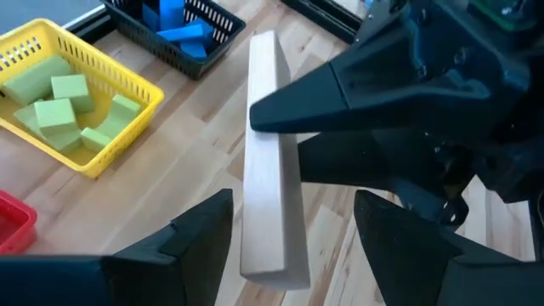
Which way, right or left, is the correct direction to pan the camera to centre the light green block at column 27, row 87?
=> Left
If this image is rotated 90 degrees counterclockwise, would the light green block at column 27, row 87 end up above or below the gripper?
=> Below
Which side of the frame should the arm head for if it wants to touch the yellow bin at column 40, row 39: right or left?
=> Left
